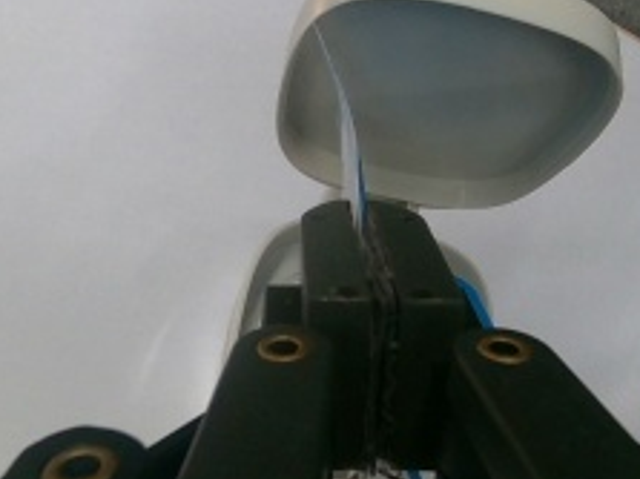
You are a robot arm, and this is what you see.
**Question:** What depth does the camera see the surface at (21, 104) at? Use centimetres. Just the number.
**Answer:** 28.8

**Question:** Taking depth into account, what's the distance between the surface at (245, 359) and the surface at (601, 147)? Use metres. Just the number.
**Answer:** 0.323

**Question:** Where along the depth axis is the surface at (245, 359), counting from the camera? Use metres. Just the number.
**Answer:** 0.076

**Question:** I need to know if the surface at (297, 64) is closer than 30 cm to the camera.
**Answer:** Yes.

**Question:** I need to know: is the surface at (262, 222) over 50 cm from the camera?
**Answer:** No.

